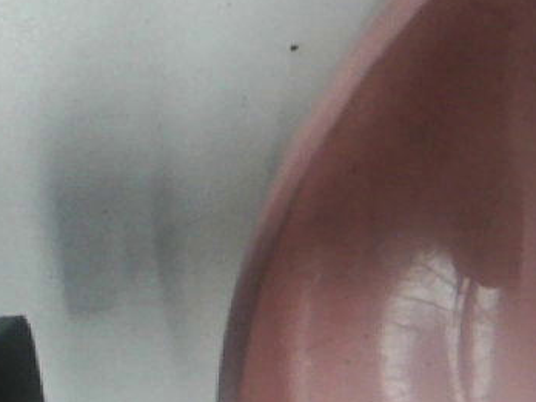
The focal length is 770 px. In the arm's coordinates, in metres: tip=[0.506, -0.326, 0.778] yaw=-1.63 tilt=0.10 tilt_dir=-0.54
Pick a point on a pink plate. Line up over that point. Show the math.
Pink plate: pixel (412, 328)
Spot straight below the gripper: (282, 316)
Error right in the picture ≈ 0.023 m
Error up in the picture ≈ -0.004 m
Picture right, in the arm's axes = (cos(yaw), sin(yaw)) = (cos(-1.63), sin(-1.63)) = (-0.059, -0.998)
Picture up, in the arm's axes = (-sin(yaw), cos(yaw)) = (0.998, -0.059)
Move = error right * picture right + error up * picture up = 0.023 * (-0.059, -0.998) + (-0.004) * (0.998, -0.059) = (-0.005, -0.023) m
New position = tip + move = (0.506, -0.326) + (-0.005, -0.023) = (0.501, -0.349) m
Length of the move = sqrt((-0.005)^2 + (-0.023)^2) = 0.024 m
Lined up to begin with (within 0.02 m)? 0.024 >= 0.02, so no
